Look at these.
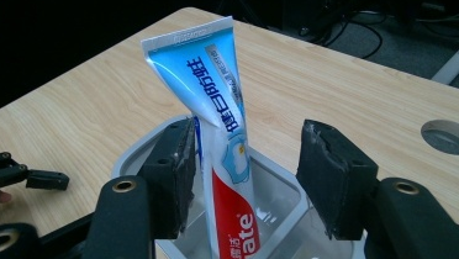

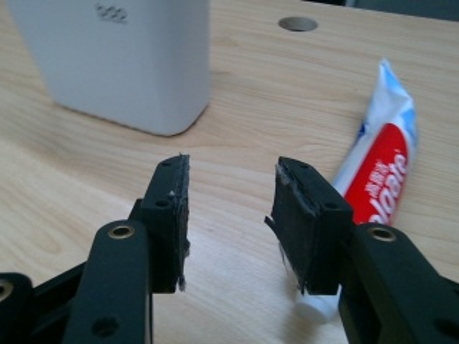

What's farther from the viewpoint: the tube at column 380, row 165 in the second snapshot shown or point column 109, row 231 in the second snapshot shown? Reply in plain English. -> My answer is the tube at column 380, row 165 in the second snapshot shown.
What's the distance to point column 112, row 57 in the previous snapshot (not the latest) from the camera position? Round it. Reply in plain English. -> The camera is 0.5m from point column 112, row 57 in the previous snapshot (not the latest).
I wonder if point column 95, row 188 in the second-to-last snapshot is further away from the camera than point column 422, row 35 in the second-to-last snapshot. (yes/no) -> No
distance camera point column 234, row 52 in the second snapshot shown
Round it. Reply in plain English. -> It's about 0.3m away.
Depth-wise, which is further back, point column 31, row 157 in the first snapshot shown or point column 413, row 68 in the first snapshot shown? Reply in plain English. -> Point column 413, row 68 in the first snapshot shown is the more distant one.
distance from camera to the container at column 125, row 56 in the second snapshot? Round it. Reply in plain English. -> The camera is 0.2m from the container at column 125, row 56 in the second snapshot.
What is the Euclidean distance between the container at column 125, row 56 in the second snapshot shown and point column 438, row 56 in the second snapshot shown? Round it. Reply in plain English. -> Approximately 0.3m.
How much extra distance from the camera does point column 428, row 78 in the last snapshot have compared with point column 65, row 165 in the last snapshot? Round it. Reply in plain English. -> Estimated 0.1m.
